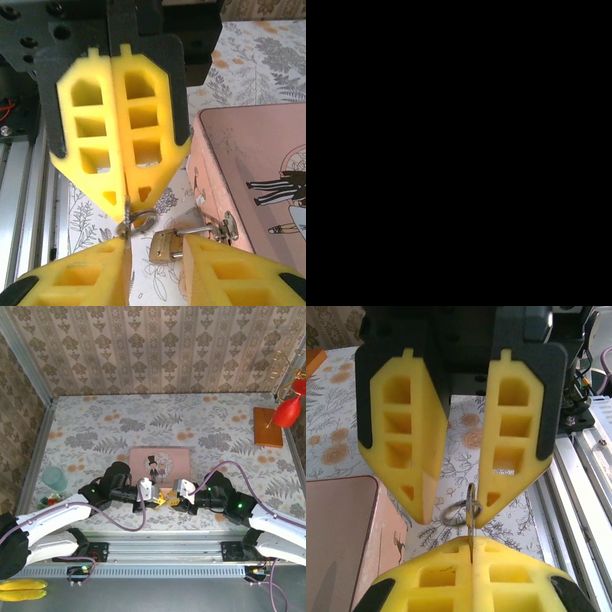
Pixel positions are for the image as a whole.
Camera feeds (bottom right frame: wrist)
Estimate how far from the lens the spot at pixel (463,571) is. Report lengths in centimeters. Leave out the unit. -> 6.8
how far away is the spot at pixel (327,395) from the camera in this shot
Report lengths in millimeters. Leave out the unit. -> 466
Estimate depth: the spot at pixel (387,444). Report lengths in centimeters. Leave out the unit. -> 9.5
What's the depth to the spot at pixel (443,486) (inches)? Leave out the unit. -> 11.9
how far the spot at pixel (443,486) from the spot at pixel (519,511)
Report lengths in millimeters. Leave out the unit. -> 94
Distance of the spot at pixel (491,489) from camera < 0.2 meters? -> Yes.
